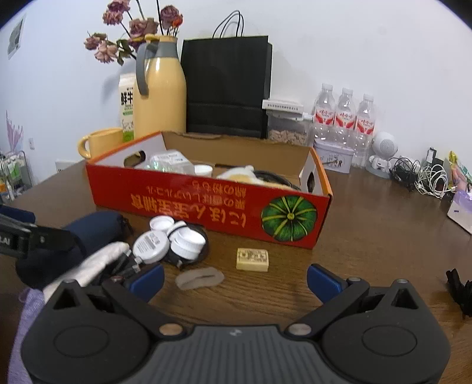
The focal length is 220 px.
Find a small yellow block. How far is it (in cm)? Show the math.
Location: (250, 259)
Edge pixels: (236, 258), (268, 260)
Span in the image = √((268 - 236)² + (260 - 258)²) = 32 px
True span ≈ 3.1 cm
Distance = focal length · true span / span in the image = 220 · 3.1 / 32 = 21.3 cm
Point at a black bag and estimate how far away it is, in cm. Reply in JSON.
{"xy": [227, 72], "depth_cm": 48.9}
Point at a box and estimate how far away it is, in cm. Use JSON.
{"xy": [261, 212], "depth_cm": 23.1}
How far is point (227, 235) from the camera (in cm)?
25.7
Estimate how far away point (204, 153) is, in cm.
44.9
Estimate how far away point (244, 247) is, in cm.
24.1
